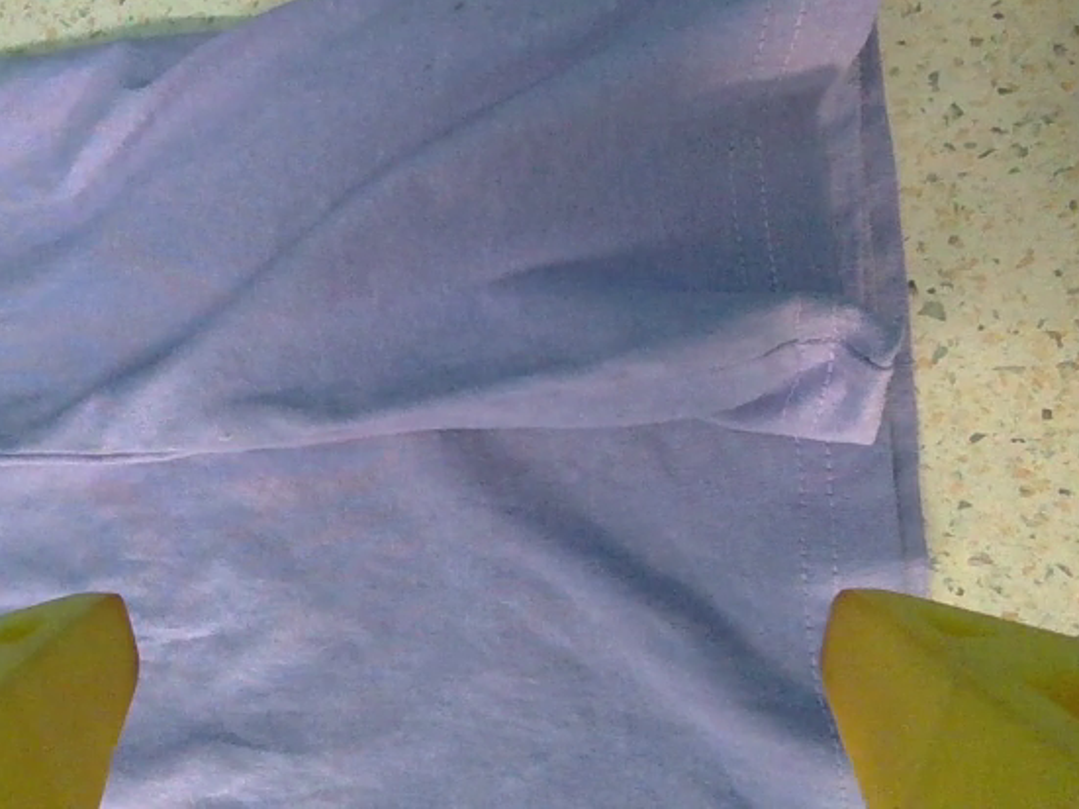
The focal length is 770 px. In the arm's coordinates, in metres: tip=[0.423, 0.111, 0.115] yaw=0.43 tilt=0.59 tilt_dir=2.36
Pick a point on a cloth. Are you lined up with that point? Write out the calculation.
Cloth: at (420, 330)
Going straight down, the gripper lands at: (569, 521)
Error right in the picture ≈ -0.038 m
Error up in the picture ≈ 0.048 m
Picture right, in the arm's axes = (cos(yaw), sin(yaw)) = (cos(0.43), sin(0.43)) = (0.909, 0.417)
Picture up, in the arm's axes = (-sin(yaw), cos(yaw)) = (-0.417, 0.909)
Move = error right * picture right + error up * picture up = -0.038 * (0.909, 0.417) + 0.048 * (-0.417, 0.909) = (-0.055, 0.028) m
Goal = tip + move = (0.423, 0.111) + (-0.055, 0.028) = (0.368, 0.139) m
Length of the move = sqrt((-0.055)^2 + 0.028^2) = 0.062 m
Lined up (within 0.02 m)? 0.062 >= 0.02, so no
